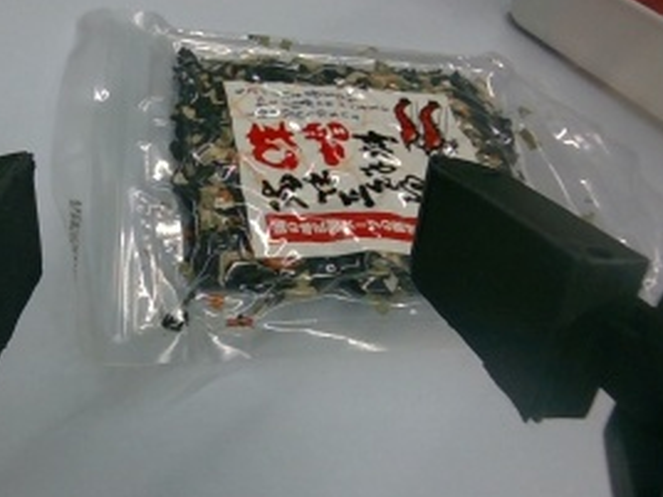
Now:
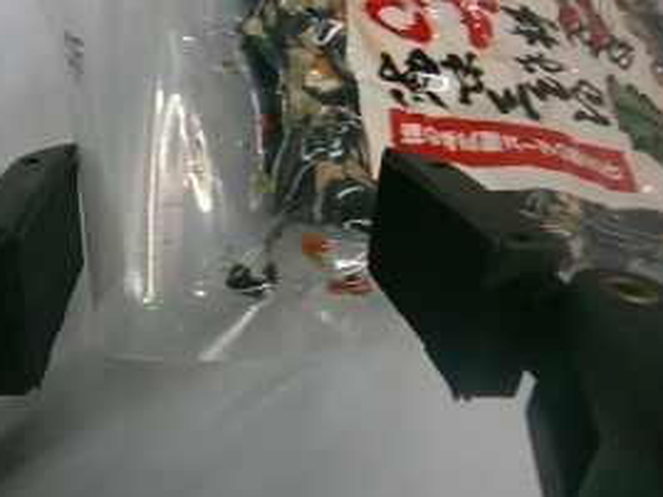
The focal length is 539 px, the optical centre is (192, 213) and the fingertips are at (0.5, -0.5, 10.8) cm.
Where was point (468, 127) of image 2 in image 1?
[319, 218]
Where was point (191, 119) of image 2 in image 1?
[143, 238]
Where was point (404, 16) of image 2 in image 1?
[279, 154]
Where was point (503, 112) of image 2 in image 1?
[347, 205]
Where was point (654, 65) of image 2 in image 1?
[479, 153]
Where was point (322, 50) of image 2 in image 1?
[225, 184]
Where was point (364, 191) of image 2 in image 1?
[251, 265]
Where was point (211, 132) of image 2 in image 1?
[154, 244]
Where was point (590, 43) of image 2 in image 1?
[423, 147]
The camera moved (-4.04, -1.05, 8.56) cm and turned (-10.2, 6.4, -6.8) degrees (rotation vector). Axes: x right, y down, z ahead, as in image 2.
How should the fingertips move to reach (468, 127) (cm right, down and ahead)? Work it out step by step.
Same point in image 1: (319, 218)
Lens distortion: small
Corrected for the turn = (319, 218) rotated by (10.2, -6.4, 6.8) degrees = (262, 134)
Disparity in x = 262 − 468 = -206 px
Pixels from centre = 262 − 192 = 70 px
Depth = (focal length × move right − pixels from centre × move ahead) / disparity = (539 × (-4.04) − 70 × 8.56) / (-206) = (-2177.56 − 599.2) / (-206) = -2776.76 / (-206) = 13.5 cm
Right of the camera = (x − centre x) × depth / focal length = (468 − 192) × 13.5 / 539 = 6.9 cm
Down from the camera = (y − centre y) × depth / focal length = (127 − 213) × 13.5 / 539 = -2.2 cm
Offset = (right, down, depth) − fingertips = (6.9, -2.2, 13.5) − (0.5, -0.5, 10.8) = (6.4, -1.7, 2.7) cm
Would the fingertips close on that exact spot? no
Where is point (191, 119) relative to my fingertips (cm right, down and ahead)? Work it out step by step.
Same point in image 1: (143, 238)
Lens distortion: small
Corrected for the turn = (143, 238) rotated by (10.2, -6.4, 6.8) degrees = (84, 132)
Disparity in x = 84 − 191 = -107 px
Pixels from centre = 84 − 192 = -108 px
Depth = (focal length × move right − pixels from centre × move ahead) / disparity = (539 × (-4.04) − (-108) × 8.56) / (-107) = (-2177.56 − (-924.48)) / (-107) = -1253.08 / (-107) = 11.7 cm
Right of the camera = (x − centre x) × depth / focal length = (191 − 192) × 11.7 / 539 = 0.0 cm
Down from the camera = (y − centre y) × depth / focal length = (119 − 213) × 11.7 / 539 = -2.0 cm
Offset = (right, down, depth) − fingertips = (0.0, -2.0, 11.7) − (0.5, -0.5, 10.8) = (-0.5, -1.5, 0.9) cm
Would the fingertips close on that exact spot? maybe
